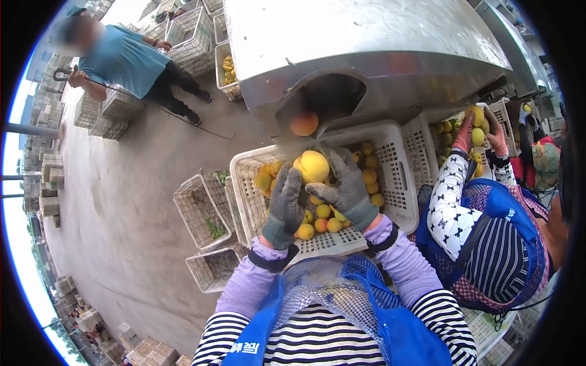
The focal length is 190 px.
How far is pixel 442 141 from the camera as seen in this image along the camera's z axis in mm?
695

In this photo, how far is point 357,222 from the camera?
30.6 cm

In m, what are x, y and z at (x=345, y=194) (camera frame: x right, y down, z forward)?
(0.095, 0.022, 0.303)

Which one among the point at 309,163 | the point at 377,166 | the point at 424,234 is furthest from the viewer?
the point at 377,166

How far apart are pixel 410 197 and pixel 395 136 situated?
19.6cm

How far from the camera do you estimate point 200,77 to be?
1.503 metres

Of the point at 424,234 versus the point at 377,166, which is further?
the point at 377,166

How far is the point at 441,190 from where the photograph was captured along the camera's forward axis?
0.340 m

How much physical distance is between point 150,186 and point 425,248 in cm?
221.2

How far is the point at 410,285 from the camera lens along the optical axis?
0.260 metres

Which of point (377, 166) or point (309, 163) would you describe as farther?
point (377, 166)

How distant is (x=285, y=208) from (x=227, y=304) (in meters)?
0.228

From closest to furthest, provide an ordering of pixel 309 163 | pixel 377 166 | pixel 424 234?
pixel 309 163
pixel 424 234
pixel 377 166

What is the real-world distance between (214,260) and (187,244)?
0.364m

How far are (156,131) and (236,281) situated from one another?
1.964 metres

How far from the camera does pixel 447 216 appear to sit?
0.295 metres

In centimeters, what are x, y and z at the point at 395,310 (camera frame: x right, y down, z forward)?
(16.5, 19.9, 20.0)

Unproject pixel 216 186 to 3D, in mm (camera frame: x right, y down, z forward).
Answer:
(-600, 43, 1468)

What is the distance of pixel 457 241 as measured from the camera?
247 mm

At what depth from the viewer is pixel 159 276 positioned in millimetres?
1693

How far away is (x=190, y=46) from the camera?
3.605ft

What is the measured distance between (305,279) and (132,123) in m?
2.461
